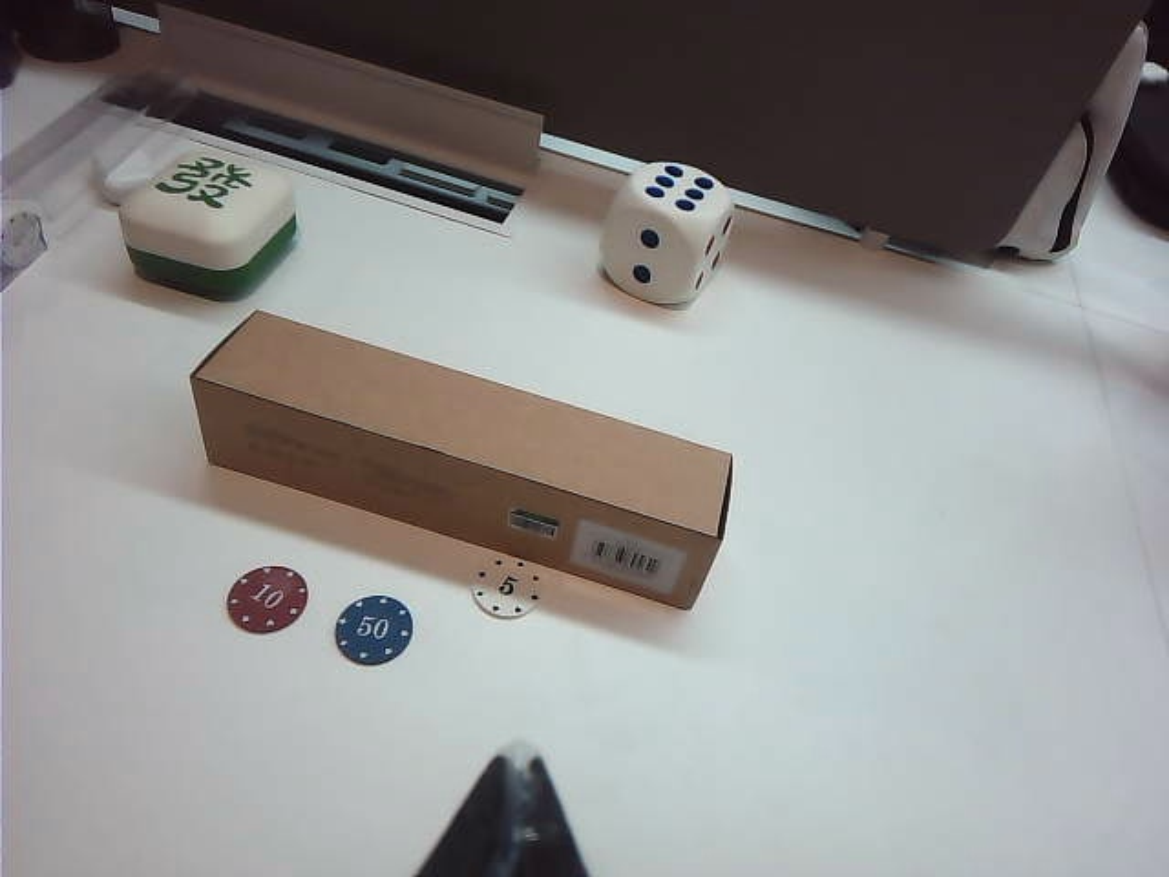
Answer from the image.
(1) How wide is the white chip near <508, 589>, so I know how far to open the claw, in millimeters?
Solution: around 36 mm
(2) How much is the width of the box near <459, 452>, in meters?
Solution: around 0.089 m
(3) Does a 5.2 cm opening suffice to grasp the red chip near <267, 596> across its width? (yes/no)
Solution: yes
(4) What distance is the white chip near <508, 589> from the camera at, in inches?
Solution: around 18.1 in
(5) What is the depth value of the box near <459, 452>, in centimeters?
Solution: around 43.7 cm
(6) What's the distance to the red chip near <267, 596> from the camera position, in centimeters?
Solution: around 43.3 cm
